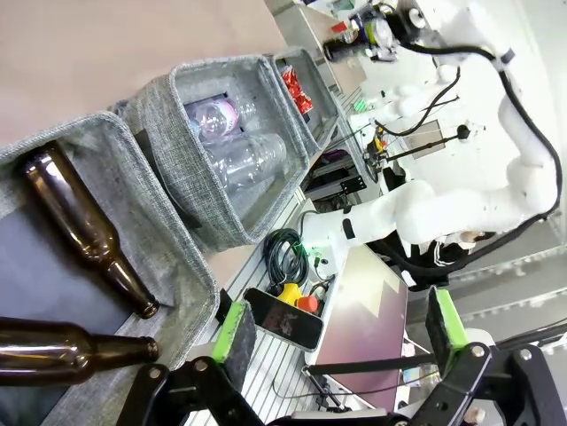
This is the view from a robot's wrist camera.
[request] Give me the depth of the point at column 469, row 177.
[reply] around 117.4 inches
[request] is the point at column 183, row 92 behind the point at column 131, row 113 depth-wise
Answer yes or no.
[reply] yes
[request] please estimate depth for the point at column 388, row 173
[reply] around 81.9 inches
[request] Depth to the point at column 138, row 100, please.
[reply] around 12.3 inches
[request] From where this photo was taken, how far away is the point at column 49, row 414?
[reply] around 7.4 inches
